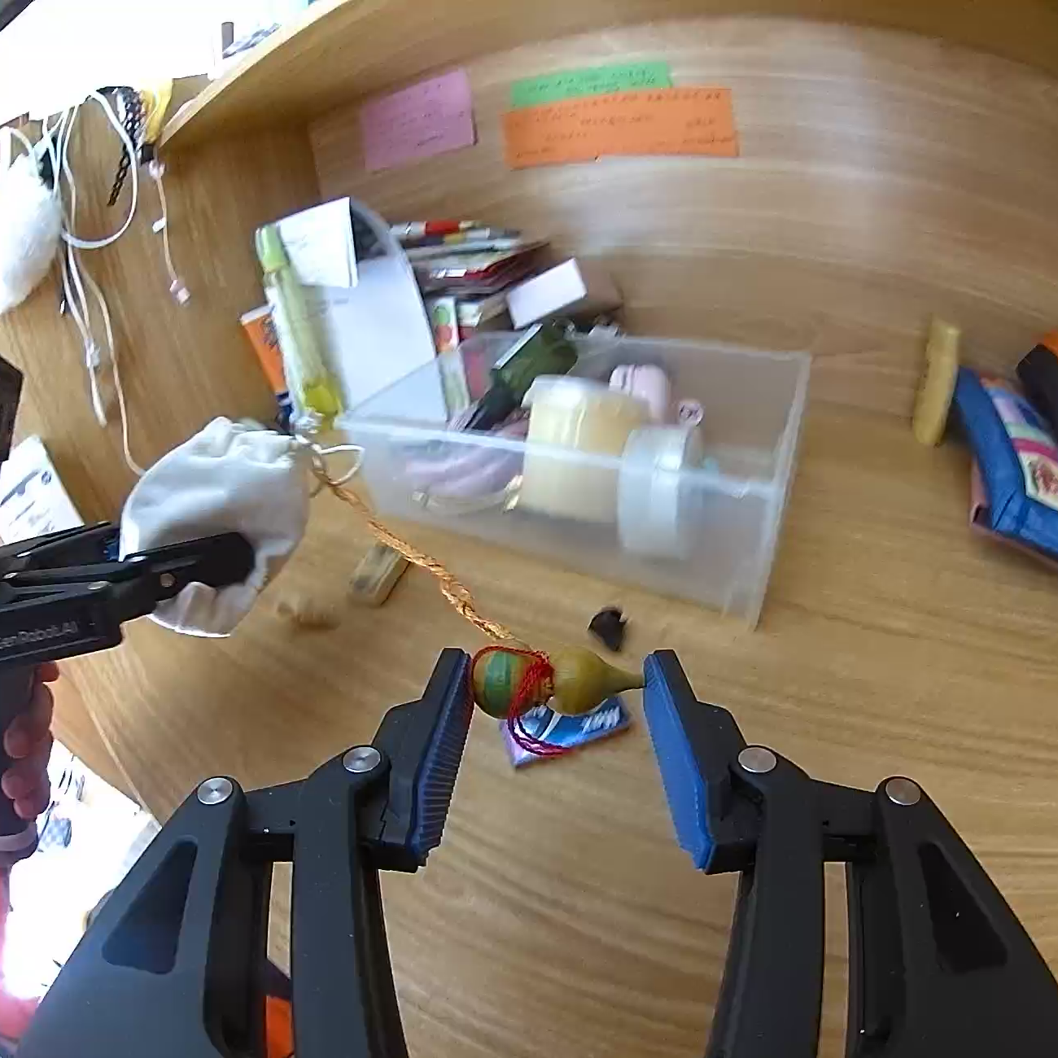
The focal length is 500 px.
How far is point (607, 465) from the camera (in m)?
0.203
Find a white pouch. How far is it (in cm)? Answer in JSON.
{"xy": [234, 479], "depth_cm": 15.4}
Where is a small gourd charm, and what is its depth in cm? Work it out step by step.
Location: (569, 677)
Edge pixels: (557, 649), (557, 712)
Span in pixels = 712 - 649 = 63 px
Actual span ≈ 1.5 cm
Depth = focal length · actual span / span in pixels = 500 · 1.5 / 63 = 11.9 cm
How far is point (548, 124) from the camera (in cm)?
32.7
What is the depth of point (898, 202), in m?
0.249
